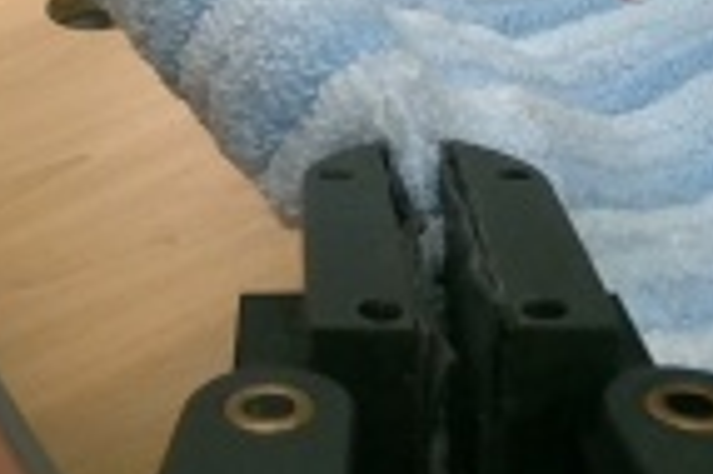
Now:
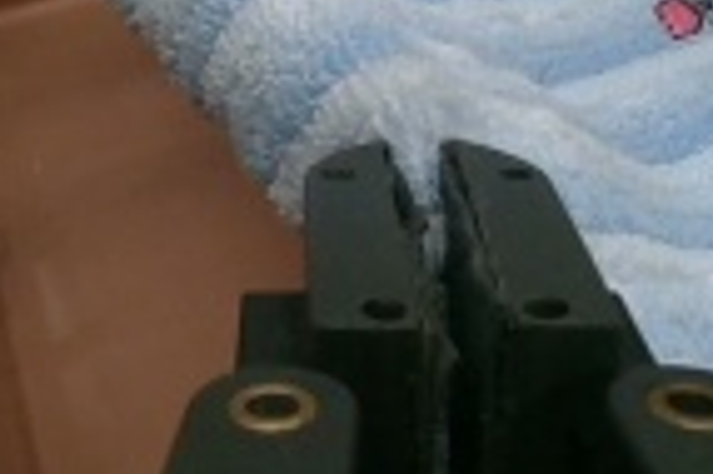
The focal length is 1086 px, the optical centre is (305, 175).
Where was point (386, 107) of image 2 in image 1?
moved
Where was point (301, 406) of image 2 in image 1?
on the gripper
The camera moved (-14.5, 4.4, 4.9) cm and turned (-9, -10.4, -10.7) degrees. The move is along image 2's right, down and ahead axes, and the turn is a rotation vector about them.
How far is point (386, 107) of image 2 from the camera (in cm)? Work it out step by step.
Match in image 1: it moved, so can't triangulate
Depth by eye ≈ 12.6 cm
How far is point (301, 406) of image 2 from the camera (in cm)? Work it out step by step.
Match in image 1: it moves with the camera, so can't triangulate
Depth by eye ≈ 7.1 cm
